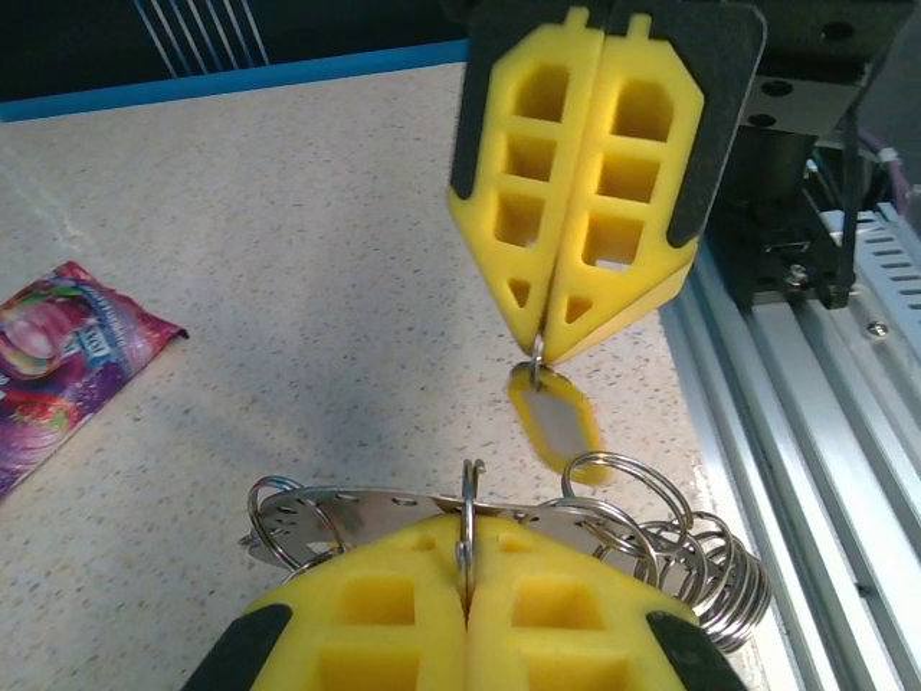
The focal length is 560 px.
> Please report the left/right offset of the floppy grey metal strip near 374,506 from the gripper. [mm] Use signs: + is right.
-17
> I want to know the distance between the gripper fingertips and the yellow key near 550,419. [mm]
46
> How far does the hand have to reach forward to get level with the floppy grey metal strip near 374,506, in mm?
11
